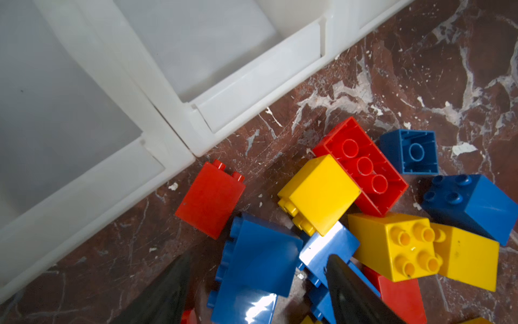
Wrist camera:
If a sideways scanning beam hits the blue brick located at (409, 147) after the yellow lego located at (319, 193), is it travelling toward the left or right? Right
After mirroring the image left-to-right, would the blue brick located at (409, 147) sit to the left or right of the yellow lego located at (319, 193)? Left
With a dark bar growing down from the image's top, would the yellow lego located at (319, 193) stay uncovered longer than the red lego located at (348, 143)? Yes
If I push the red lego located at (348, 143) from its right side, will it move toward the centre or away from the centre of the photo? Toward the centre
